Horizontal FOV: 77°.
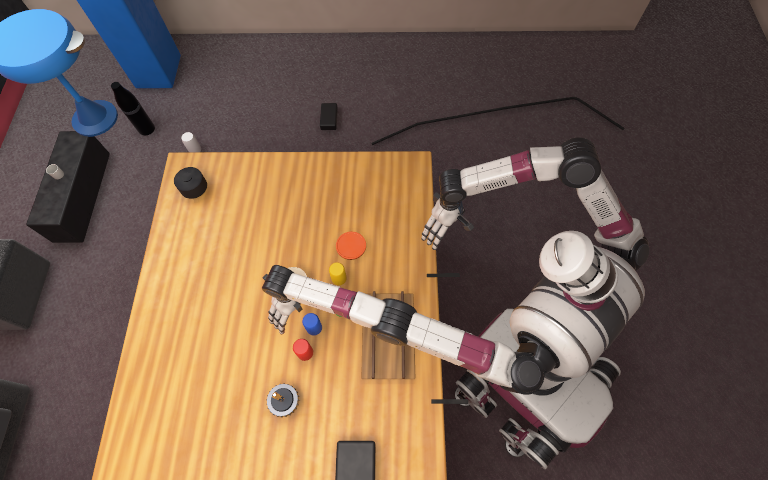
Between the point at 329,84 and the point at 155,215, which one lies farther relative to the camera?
the point at 329,84

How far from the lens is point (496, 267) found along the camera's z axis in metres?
2.57

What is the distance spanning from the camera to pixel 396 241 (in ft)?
5.99

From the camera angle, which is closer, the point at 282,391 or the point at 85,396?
the point at 282,391

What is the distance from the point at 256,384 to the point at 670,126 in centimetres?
281.7

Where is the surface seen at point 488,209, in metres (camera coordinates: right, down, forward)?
(0.589, -0.172, 2.721)

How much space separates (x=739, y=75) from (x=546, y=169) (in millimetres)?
2848

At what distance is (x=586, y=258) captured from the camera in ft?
3.29

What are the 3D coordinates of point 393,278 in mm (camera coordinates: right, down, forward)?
(35, 141, 1761)

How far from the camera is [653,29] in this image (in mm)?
3305

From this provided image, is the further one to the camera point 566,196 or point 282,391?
point 566,196

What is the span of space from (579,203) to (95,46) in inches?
130.96

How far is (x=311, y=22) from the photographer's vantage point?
3.25m

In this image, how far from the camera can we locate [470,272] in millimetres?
2559

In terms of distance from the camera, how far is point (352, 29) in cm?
330.6

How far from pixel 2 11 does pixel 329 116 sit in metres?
2.10

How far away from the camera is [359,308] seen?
1.18 meters

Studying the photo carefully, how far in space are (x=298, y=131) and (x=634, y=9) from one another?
232.9 centimetres

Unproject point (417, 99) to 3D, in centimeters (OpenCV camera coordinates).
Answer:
(21.3, -89.3, 306.7)

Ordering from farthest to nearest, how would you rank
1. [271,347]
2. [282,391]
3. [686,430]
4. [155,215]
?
1. [686,430]
2. [155,215]
3. [271,347]
4. [282,391]

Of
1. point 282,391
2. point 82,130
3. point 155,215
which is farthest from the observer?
point 82,130

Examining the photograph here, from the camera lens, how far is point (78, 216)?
2.61 meters

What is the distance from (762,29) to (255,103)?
11.327 feet
